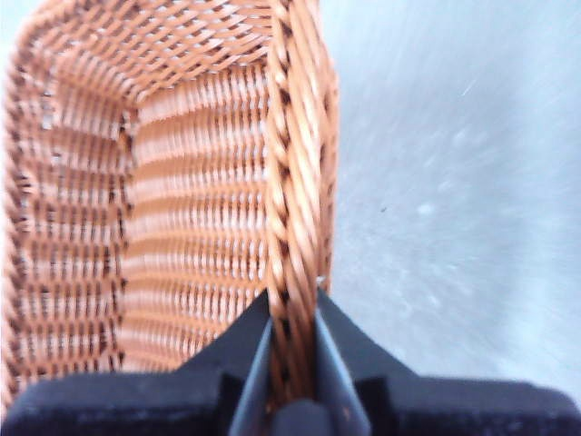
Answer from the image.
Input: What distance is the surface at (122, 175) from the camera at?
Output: approximately 25.6 centimeters
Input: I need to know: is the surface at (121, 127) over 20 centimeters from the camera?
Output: yes
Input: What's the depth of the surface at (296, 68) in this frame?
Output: approximately 11.5 centimeters
